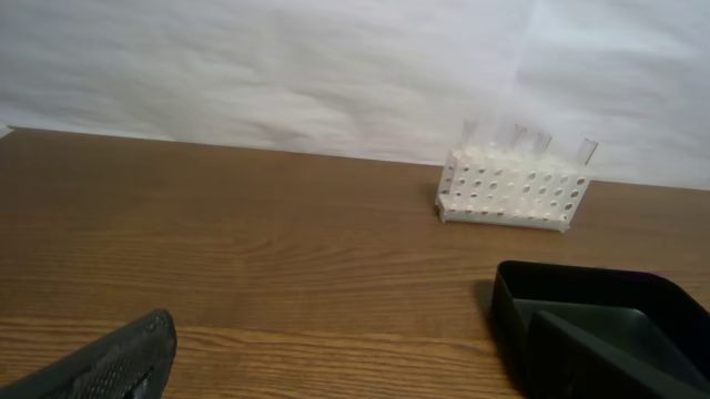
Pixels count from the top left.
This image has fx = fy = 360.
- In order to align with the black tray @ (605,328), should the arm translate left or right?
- My answer: right.
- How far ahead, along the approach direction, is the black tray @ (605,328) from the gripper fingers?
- It's 19.8 cm.
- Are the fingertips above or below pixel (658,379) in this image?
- The fingertips appear above pixel (658,379) in the image.
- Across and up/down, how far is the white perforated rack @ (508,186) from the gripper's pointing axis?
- The gripper should go 18.8 cm right and 12.0 cm down.
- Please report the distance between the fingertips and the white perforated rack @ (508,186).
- It measures 43.2 cm.
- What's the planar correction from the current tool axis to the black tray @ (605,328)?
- To line the gripper up with the black tray @ (605,328) in its own frame, it should move 23.8 cm right and 19.2 cm down.
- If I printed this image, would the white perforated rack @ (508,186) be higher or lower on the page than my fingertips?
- In the image, the white perforated rack @ (508,186) appears higher than the fingertips.
